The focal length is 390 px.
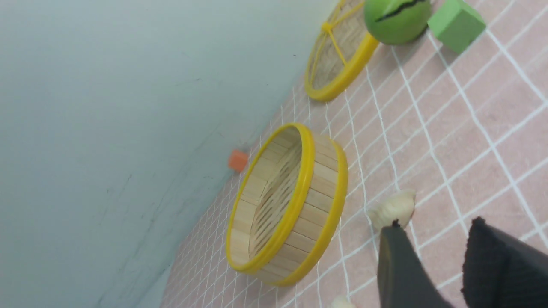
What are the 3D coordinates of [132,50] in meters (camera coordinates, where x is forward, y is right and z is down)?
(0.769, -0.296, -0.218)

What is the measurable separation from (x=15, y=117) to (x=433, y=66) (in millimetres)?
846

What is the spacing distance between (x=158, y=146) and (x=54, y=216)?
0.374 meters

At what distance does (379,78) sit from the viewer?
1.674 feet

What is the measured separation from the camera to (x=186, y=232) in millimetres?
1149

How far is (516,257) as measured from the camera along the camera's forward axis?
9.0cm

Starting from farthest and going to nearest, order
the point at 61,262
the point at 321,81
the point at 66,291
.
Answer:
the point at 66,291, the point at 61,262, the point at 321,81

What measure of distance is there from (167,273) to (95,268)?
212mm

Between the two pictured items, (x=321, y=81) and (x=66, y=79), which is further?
(x=66, y=79)

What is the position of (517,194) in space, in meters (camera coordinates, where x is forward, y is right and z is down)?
(0.276, 0.167, 0.024)

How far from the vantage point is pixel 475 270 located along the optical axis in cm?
10.3

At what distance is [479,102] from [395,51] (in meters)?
0.183

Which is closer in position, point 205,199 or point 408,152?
point 408,152

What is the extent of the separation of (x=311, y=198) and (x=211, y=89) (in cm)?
46.5

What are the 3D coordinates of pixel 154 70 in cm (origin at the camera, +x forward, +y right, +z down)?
(79.7, -26.2, -18.6)

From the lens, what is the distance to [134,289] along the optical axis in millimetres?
1288

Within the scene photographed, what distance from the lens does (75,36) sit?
0.744 meters

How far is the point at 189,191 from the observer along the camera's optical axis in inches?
40.32

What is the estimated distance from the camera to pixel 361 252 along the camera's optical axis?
40.5 centimetres

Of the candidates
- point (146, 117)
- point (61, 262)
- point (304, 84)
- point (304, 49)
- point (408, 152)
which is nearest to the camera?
point (408, 152)

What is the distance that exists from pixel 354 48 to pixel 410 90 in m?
0.156

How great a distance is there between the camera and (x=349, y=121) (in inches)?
21.24

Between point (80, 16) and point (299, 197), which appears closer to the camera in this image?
point (299, 197)
